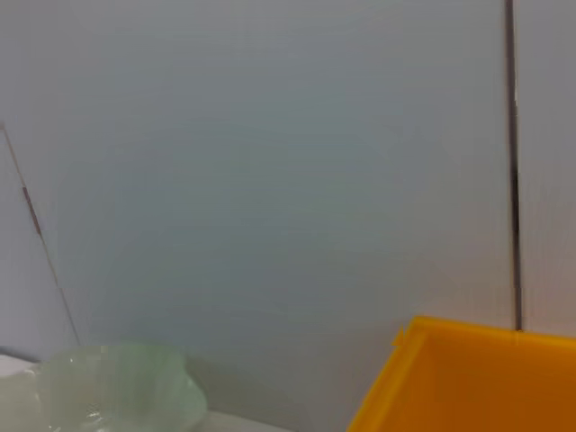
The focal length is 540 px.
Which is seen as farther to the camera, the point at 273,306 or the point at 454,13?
the point at 273,306

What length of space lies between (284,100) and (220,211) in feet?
0.319

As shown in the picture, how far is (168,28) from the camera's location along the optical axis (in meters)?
0.341

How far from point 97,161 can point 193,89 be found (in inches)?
4.57

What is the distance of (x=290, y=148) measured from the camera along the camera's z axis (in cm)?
33.9

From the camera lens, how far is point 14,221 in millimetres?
509

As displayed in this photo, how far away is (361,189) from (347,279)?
6.5 cm

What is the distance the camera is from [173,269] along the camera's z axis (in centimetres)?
42.8

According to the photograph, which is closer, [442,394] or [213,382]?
[442,394]

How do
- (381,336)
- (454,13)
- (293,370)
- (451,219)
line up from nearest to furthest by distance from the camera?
(454,13) < (451,219) < (381,336) < (293,370)

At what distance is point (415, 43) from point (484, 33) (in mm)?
34

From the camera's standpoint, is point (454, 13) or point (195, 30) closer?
point (454, 13)

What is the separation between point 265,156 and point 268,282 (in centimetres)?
9.4

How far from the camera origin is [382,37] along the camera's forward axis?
289 mm

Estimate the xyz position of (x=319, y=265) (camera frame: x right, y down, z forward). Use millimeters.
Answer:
(17, 33, 364)

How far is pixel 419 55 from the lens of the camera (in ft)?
0.933

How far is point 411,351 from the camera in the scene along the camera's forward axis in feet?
1.034

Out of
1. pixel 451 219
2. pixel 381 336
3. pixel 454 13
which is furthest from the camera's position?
pixel 381 336

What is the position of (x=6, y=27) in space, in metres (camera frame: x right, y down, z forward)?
(-0.215, -0.142, 0.411)

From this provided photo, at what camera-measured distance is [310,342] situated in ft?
1.293

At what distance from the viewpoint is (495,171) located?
0.950ft

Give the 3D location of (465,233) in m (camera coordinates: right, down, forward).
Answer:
(0.097, 0.009, 0.310)

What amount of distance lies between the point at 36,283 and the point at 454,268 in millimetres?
404
